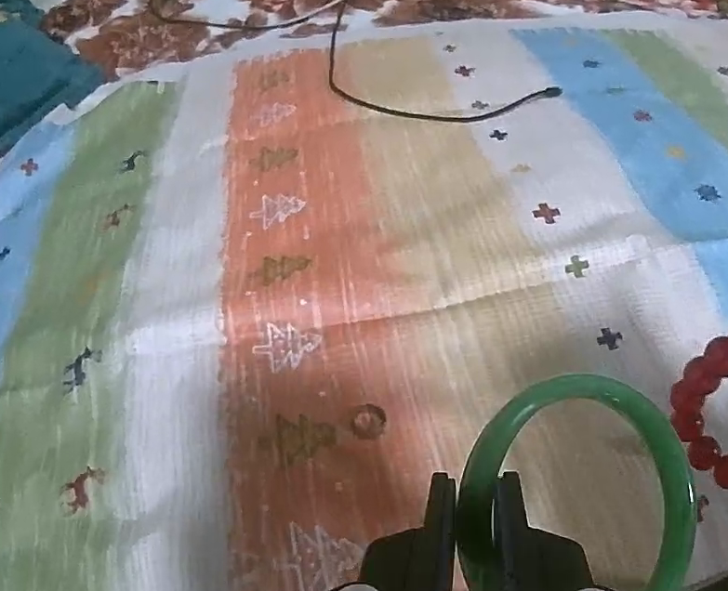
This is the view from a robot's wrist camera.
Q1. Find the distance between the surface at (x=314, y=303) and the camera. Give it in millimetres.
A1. Approximately 359 mm

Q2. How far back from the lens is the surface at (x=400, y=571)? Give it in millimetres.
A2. Approximately 85 mm

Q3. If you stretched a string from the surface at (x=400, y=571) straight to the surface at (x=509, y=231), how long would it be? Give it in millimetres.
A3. Approximately 322 mm

